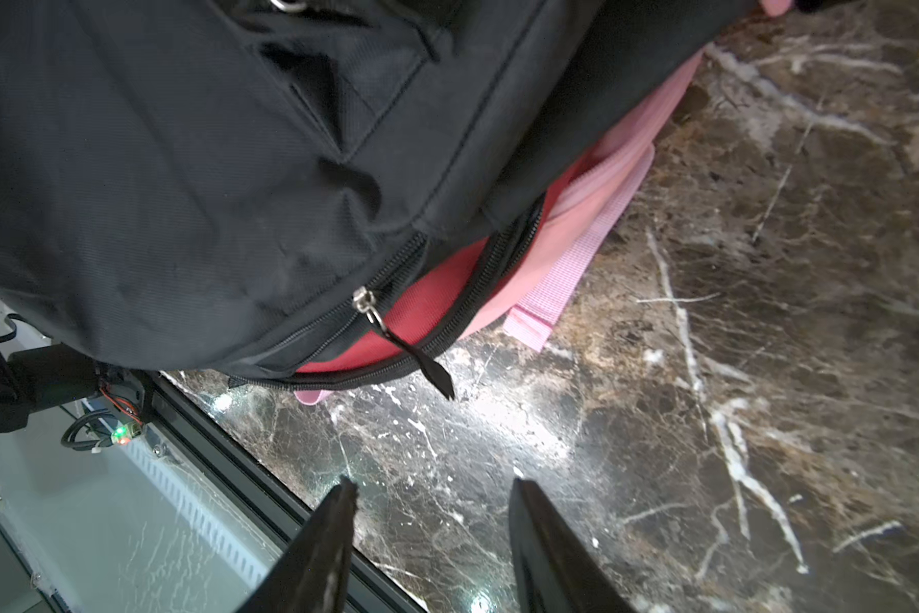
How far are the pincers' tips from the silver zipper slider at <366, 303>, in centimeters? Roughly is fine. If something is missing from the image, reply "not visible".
6
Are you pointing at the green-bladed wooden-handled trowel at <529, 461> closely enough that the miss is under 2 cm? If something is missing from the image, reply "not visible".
not visible
